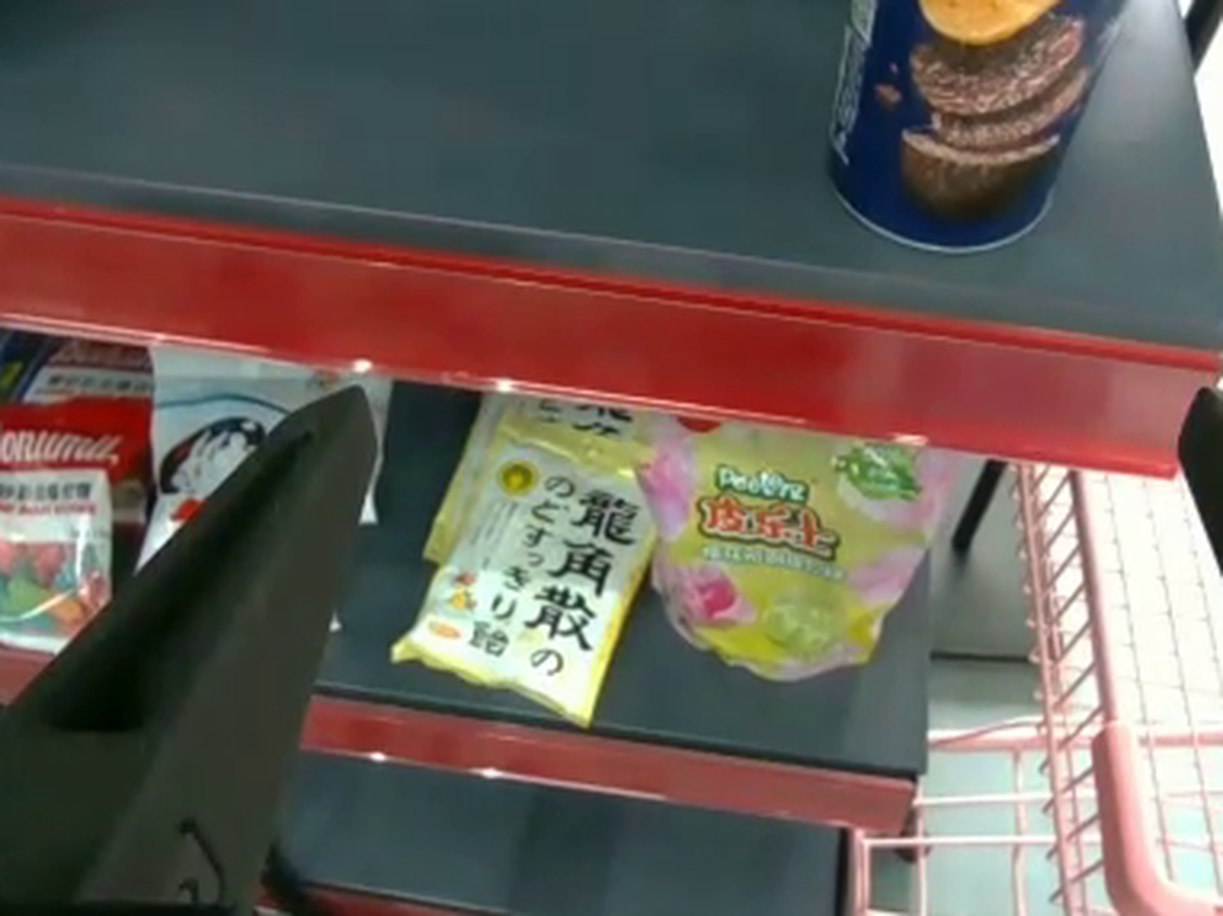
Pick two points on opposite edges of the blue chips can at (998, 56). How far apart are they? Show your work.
Real span ≈ 6.2 cm
Edges: (846, 29), (1095, 74)
Apparent span = √((1095 - 846)² + (74 - 29)²) = 253 px
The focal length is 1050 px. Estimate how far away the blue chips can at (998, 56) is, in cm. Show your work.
Depth = focal length · real span / apparent span = 1050 · 6.2 / 253 = 25.7 cm
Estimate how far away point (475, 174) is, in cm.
30.5
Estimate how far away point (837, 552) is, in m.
0.567
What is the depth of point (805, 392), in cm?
30.1
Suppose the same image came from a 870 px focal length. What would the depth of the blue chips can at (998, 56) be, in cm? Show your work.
Depth = focal length · real span / apparent span = 870 · 6.2 / 253 = 21.3 cm
